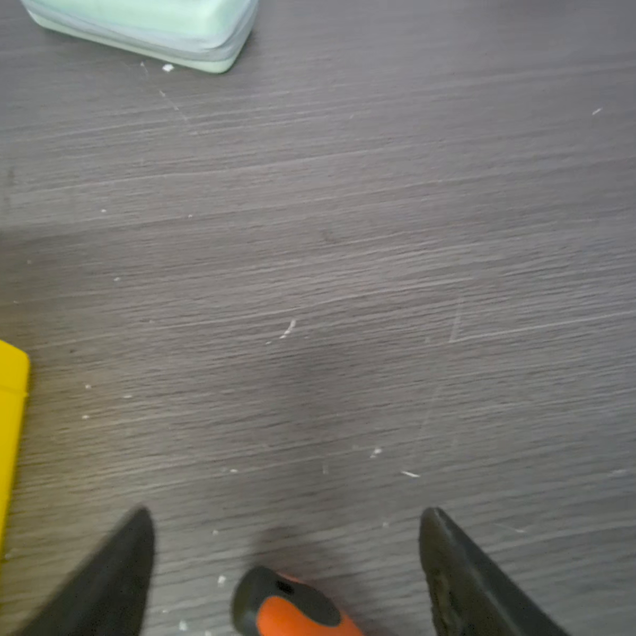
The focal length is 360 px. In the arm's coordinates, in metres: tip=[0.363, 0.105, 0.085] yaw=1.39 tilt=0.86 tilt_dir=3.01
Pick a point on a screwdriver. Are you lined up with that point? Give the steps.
Screwdriver: at (277, 606)
Going straight down, the gripper lands at: (300, 501)
Offset right in the image ≈ -0.008 m
Offset up in the image ≈ -0.030 m
Image right, in the arm's axes = (cos(yaw), sin(yaw)) = (cos(1.39), sin(1.39)) = (0.180, 0.984)
Image up, in the arm's axes = (-sin(yaw), cos(yaw)) = (-0.984, 0.180)
Move = offset right · image right + offset up · image up = -0.008 · (0.180, 0.984) + (-0.030) · (-0.984, 0.180) = (0.028, -0.013) m
Target = tip + move = (0.363, 0.105) + (0.028, -0.013) = (0.391, 0.092) m
Distance to move = √(0.028² + (-0.013)²) = 0.031 m
Lined up (within 0.02 m)? 0.031 ≥ 0.02, so no
